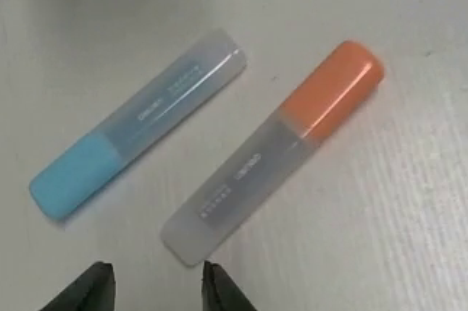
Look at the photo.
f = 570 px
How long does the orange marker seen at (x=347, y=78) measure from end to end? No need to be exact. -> My estimate is 12 centimetres.
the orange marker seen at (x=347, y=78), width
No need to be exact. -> I'd say 2 centimetres.
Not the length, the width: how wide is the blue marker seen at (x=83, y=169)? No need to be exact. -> It measures about 2 centimetres.
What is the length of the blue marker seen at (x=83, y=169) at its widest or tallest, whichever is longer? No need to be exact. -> 12 centimetres, roughly.
